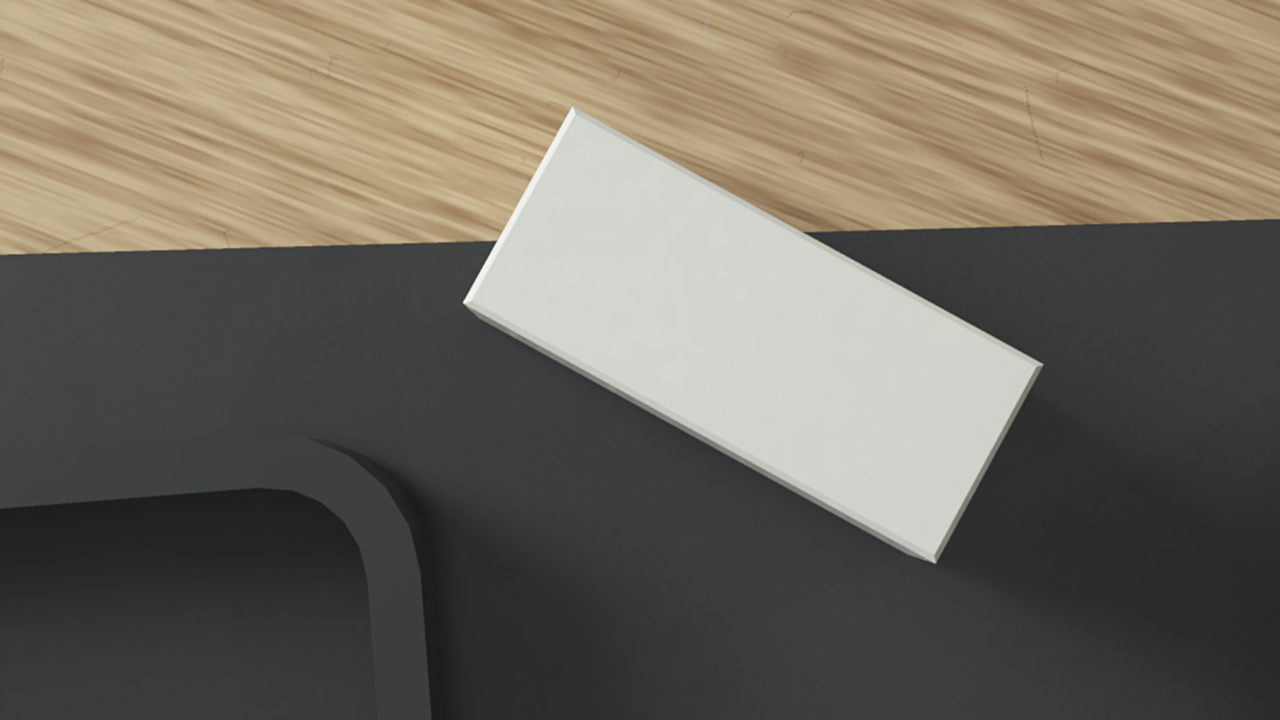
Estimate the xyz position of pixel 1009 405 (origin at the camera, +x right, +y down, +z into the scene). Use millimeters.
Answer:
(47, 6, 275)

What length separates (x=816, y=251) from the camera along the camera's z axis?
276 millimetres

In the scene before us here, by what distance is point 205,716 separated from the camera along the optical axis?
0.299 m

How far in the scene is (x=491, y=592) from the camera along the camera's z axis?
303 mm

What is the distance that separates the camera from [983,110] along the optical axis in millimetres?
310

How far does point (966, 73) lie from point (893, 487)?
69mm

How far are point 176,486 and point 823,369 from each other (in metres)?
0.087

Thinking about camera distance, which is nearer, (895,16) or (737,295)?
(737,295)

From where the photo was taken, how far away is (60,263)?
30.5 cm

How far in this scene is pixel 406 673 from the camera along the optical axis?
11.16 inches

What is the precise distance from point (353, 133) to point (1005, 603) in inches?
4.52

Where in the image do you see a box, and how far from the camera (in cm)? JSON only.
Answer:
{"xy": [752, 336], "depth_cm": 27.5}

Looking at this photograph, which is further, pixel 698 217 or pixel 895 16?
pixel 895 16

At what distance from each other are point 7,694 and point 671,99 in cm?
12.6

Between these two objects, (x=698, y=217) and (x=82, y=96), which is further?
(x=82, y=96)

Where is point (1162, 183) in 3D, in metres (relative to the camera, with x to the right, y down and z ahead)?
(0.075, -0.025, 0.309)

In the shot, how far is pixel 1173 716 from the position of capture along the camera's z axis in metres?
0.303

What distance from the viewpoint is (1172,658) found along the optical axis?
0.303 metres
